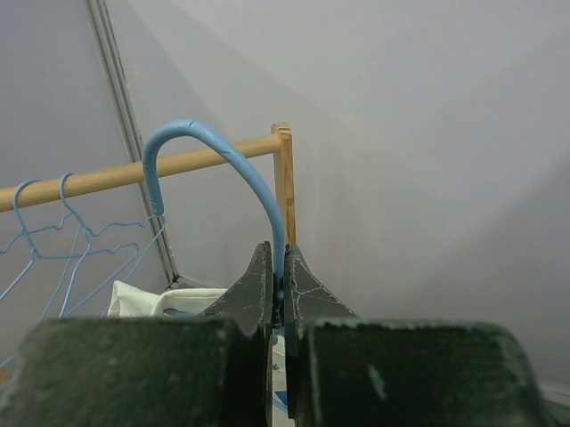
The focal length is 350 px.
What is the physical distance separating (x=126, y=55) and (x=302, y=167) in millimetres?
530

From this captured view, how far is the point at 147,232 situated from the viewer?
1063 millimetres

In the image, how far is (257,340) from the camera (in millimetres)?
42

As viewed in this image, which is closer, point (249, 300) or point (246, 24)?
point (249, 300)

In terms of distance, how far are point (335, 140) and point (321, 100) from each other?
8.1 cm

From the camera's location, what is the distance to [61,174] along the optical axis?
0.80 meters

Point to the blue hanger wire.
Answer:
(211, 138)

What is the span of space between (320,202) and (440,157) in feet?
0.86

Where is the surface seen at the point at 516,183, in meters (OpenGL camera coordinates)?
(0.385, 0.051, -0.573)

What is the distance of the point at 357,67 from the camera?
607 millimetres

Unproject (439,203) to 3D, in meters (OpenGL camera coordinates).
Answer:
(0.289, 0.021, -0.646)

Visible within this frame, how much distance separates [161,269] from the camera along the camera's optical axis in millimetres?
1147

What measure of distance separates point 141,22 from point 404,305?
884 millimetres

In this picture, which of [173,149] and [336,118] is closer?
[336,118]

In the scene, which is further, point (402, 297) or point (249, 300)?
point (402, 297)

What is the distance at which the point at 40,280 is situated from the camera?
31.30 inches

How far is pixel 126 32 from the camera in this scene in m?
0.82

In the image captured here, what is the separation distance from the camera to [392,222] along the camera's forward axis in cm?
70.9
